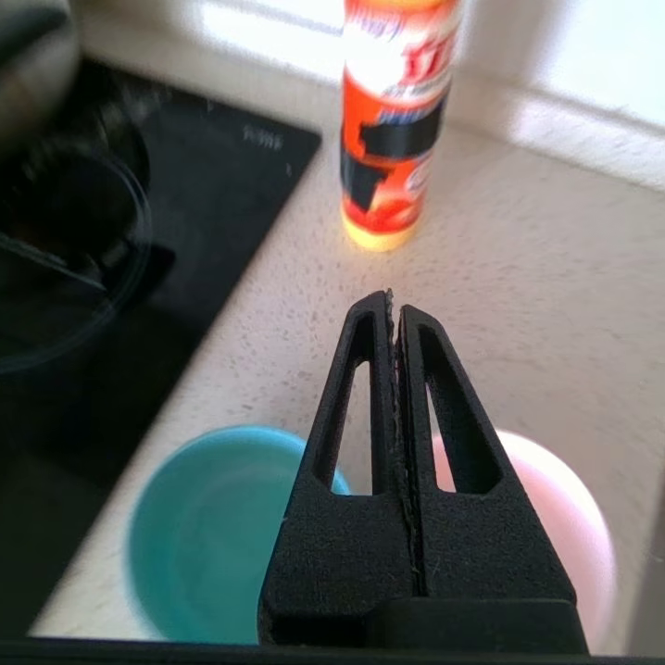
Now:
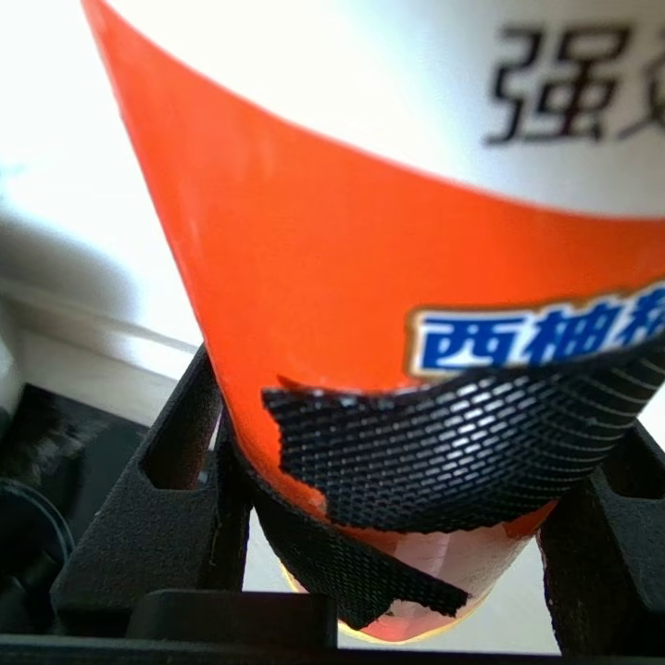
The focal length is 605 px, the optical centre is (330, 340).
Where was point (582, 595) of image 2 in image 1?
on the gripper
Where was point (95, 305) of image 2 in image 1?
out of view
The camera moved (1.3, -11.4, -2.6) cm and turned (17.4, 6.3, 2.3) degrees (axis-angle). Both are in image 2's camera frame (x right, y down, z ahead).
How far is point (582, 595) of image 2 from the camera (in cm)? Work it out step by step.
Same point in image 1: it moves with the camera, so can't triangulate
Depth by eye ≈ 8.8 cm
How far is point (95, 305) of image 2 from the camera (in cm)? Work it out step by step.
Same point in image 1: out of view, so can't triangulate
Depth by eye ≈ 54.7 cm
